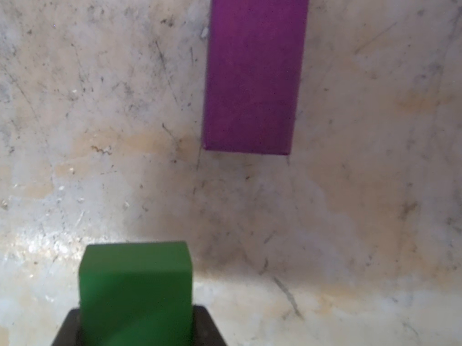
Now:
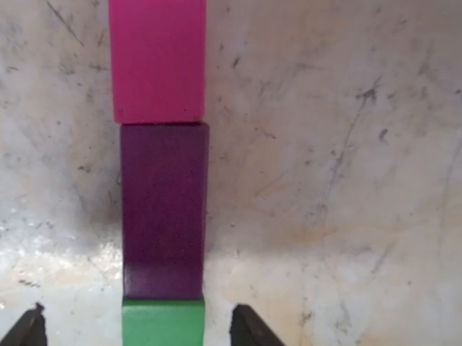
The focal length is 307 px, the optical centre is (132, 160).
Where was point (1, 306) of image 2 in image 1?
[70, 171]
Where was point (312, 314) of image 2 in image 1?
[417, 205]
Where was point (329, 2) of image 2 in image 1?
out of view
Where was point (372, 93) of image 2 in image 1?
out of view
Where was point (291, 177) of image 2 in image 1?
[401, 31]
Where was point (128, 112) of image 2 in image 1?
out of view
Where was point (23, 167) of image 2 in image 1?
[106, 21]
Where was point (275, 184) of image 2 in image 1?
[380, 40]
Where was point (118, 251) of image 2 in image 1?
[195, 117]
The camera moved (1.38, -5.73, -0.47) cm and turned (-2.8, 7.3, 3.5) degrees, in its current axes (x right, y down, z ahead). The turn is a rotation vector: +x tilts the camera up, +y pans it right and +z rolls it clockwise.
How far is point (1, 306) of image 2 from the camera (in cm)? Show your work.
Same point in image 1: (70, 171)
Lens distortion: small, but non-square pixels can throw off triangulation
Depth: about 13.1 cm
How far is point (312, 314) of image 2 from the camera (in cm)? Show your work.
Same point in image 1: (417, 205)
Lens distortion: small, but non-square pixels can throw off triangulation
Depth: about 12.9 cm
